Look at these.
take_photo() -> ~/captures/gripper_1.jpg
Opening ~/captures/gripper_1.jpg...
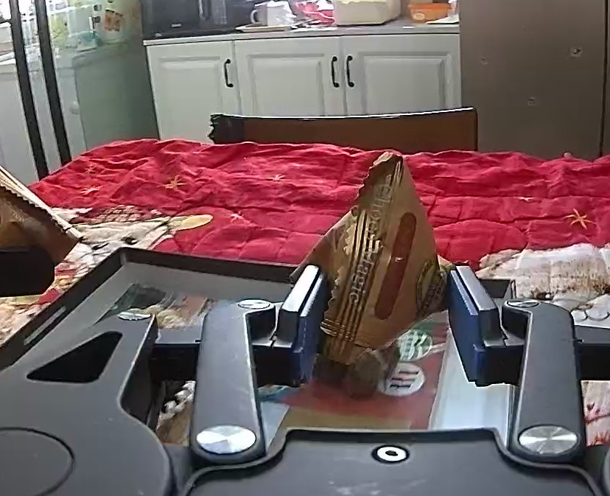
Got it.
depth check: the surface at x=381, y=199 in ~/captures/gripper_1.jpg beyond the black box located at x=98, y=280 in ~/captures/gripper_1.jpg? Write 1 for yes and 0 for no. 0
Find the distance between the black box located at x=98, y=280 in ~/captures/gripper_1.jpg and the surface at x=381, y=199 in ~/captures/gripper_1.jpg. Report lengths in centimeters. 35.3 cm
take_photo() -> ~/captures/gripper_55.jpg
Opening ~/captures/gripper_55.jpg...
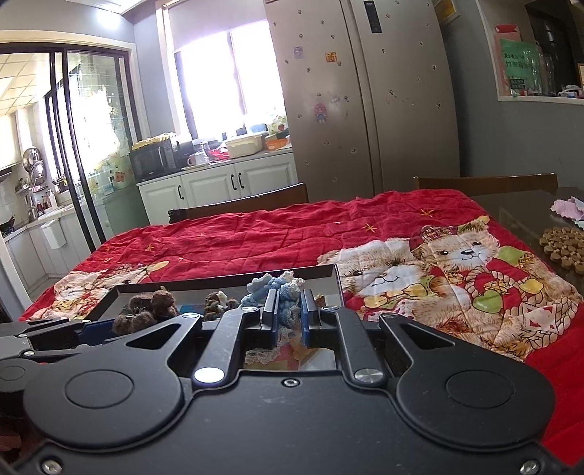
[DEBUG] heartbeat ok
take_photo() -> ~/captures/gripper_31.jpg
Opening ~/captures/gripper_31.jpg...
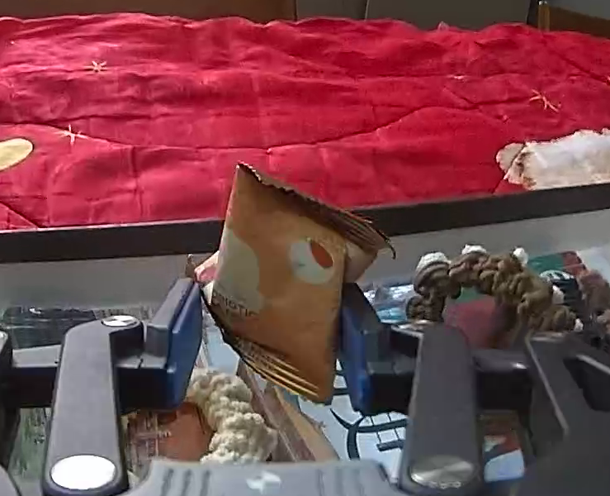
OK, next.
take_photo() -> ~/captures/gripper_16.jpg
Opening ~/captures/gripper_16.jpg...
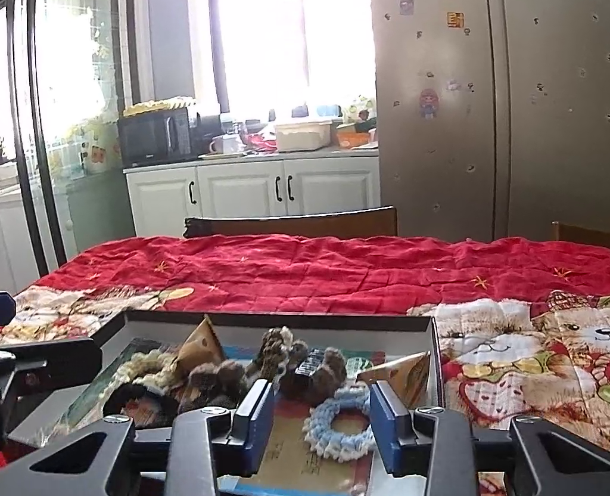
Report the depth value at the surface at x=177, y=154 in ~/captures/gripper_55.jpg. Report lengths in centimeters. 190.9 cm
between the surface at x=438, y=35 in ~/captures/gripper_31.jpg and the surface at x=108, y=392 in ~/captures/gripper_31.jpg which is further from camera The surface at x=438, y=35 in ~/captures/gripper_31.jpg
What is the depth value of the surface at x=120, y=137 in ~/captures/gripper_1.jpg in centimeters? 234.2 cm
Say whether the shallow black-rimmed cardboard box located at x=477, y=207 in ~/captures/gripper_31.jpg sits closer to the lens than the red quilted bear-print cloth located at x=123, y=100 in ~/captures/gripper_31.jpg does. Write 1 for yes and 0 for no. 1
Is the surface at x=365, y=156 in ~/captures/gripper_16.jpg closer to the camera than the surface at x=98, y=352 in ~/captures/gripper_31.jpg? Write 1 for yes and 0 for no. 0
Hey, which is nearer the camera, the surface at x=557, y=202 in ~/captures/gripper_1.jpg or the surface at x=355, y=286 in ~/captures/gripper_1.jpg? The surface at x=355, y=286 in ~/captures/gripper_1.jpg
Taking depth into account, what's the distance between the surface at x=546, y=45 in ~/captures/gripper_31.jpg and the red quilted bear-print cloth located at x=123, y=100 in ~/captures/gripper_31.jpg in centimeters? 42.3 cm
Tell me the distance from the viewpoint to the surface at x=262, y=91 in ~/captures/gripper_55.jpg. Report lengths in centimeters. 201.3 cm
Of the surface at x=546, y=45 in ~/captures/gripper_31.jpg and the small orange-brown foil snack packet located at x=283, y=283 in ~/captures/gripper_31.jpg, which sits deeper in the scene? The surface at x=546, y=45 in ~/captures/gripper_31.jpg
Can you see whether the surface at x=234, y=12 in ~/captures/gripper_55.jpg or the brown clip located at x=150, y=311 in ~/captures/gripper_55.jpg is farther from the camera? The surface at x=234, y=12 in ~/captures/gripper_55.jpg
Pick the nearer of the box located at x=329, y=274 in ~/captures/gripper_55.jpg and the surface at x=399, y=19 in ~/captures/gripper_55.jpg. The box located at x=329, y=274 in ~/captures/gripper_55.jpg
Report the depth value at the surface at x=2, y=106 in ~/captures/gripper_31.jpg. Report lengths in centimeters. 35.9 cm
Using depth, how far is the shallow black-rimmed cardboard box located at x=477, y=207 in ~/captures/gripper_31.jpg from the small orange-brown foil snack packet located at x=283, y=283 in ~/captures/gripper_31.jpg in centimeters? 15.1 cm
